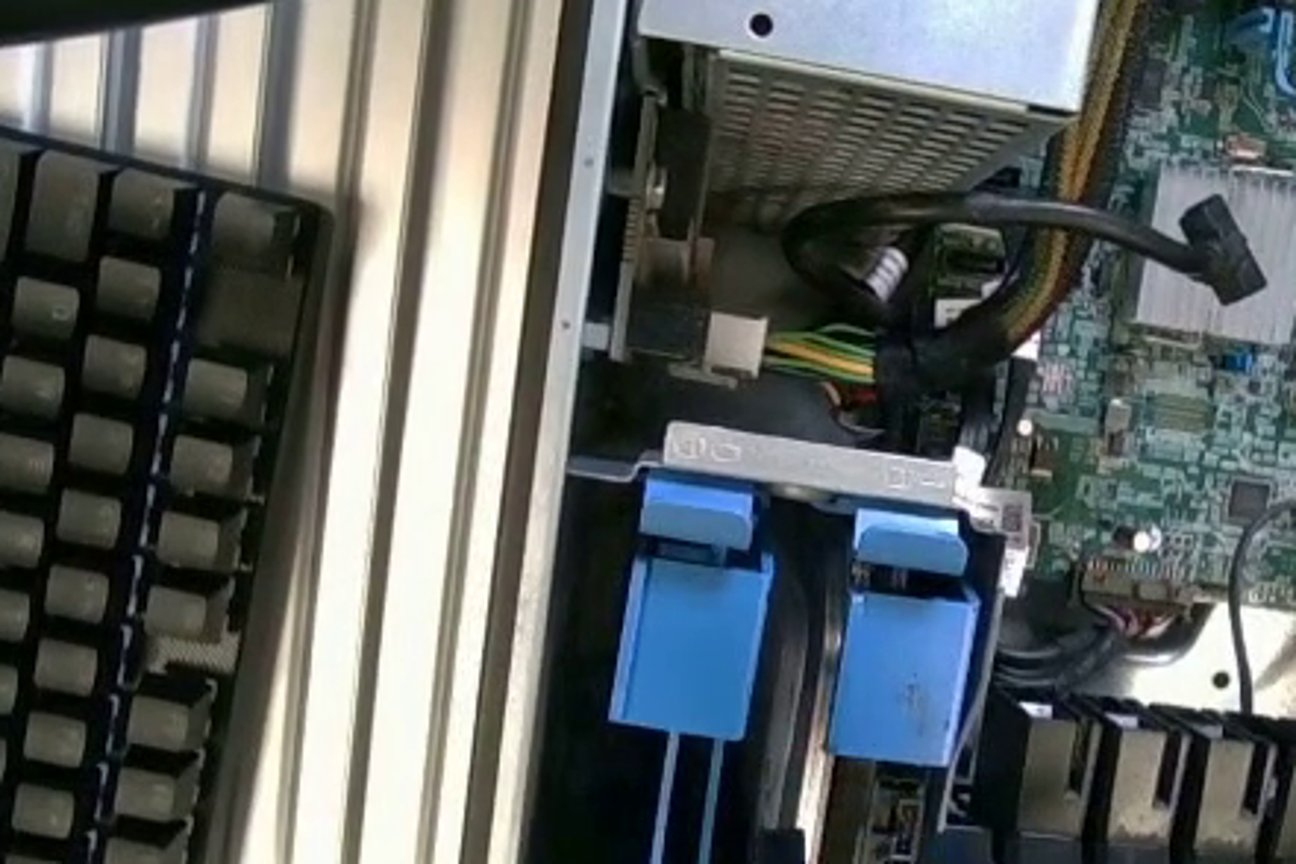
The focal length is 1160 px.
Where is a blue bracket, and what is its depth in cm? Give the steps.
Position in the image: (903, 686)
Edges: (893, 761), (923, 516)
Span in the image = √((923 - 893)² + (761 - 516)²) = 247 px
Physical span ≈ 3.9 cm
Depth = focal length × physical span / span in the image = 1160 × 3.9 / 247 = 18.3 cm
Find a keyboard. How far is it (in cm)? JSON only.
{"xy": [72, 324], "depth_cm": 27.7}
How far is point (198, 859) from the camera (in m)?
0.314
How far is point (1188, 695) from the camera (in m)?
0.346
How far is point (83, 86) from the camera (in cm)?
30.3
